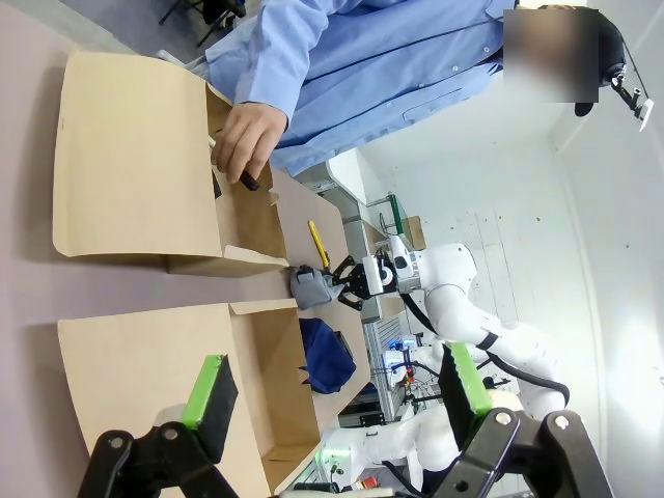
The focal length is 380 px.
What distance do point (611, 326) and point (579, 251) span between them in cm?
83.5

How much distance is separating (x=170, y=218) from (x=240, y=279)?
252mm

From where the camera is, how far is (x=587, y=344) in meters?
3.067

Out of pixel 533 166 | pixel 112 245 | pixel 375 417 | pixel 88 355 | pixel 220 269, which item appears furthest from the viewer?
pixel 533 166

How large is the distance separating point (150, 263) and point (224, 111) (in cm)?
25.2

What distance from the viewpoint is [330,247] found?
42.86 inches

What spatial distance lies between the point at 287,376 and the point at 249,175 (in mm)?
313

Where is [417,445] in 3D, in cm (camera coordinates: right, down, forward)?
(24.4, 54.3, 95.8)

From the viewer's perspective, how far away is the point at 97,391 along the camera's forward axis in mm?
244

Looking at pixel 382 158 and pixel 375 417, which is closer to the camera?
pixel 375 417

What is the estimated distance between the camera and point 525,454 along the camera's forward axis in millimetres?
85

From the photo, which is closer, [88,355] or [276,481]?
[88,355]

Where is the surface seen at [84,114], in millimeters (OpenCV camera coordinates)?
(-239, -136, 292)

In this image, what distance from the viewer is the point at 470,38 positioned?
24.19 inches

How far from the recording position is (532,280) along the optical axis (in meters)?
3.367

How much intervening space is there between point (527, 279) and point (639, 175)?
1.547m

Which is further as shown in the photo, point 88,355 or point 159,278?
point 159,278

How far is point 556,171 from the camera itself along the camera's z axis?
3.424 meters

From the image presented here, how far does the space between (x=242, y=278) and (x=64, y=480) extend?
41.9 centimetres

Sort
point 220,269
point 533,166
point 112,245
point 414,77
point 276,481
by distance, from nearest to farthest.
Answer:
1. point 112,245
2. point 276,481
3. point 220,269
4. point 414,77
5. point 533,166

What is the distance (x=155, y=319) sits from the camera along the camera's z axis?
1.031ft

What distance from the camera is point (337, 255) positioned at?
44.53 inches

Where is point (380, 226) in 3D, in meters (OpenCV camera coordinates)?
(0.337, -0.193, 2.597)
